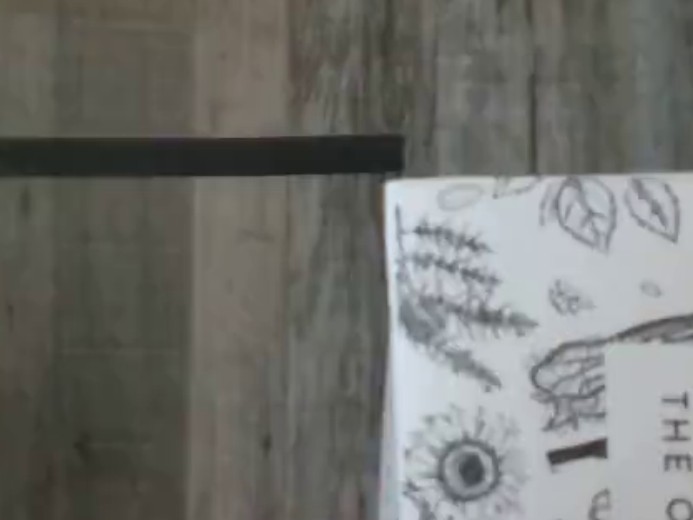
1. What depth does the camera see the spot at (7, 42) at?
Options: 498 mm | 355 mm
498 mm
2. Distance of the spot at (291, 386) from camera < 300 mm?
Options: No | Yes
No
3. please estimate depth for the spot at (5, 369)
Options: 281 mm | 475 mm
475 mm
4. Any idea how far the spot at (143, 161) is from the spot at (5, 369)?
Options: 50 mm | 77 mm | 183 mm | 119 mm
119 mm
